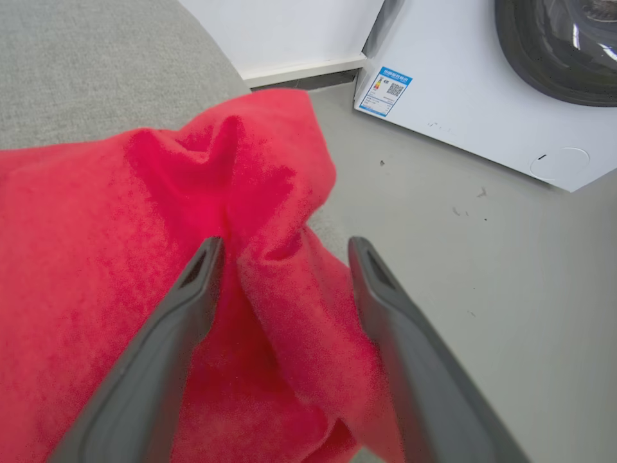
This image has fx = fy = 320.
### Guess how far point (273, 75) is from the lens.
around 67.2 cm

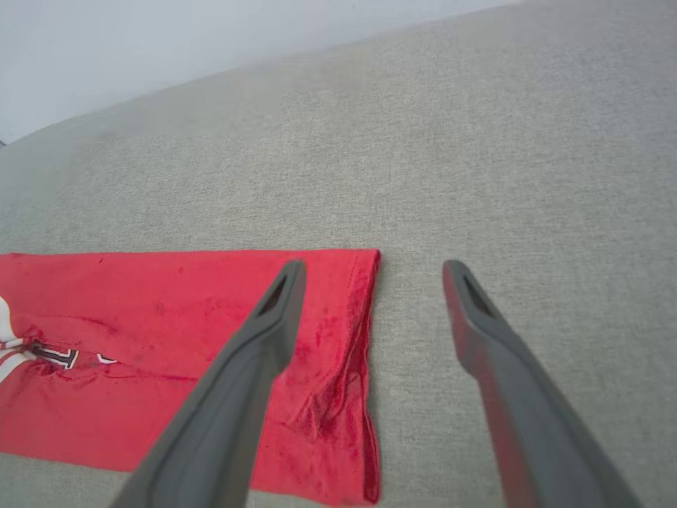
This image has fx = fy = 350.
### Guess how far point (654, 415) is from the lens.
around 14.8 cm

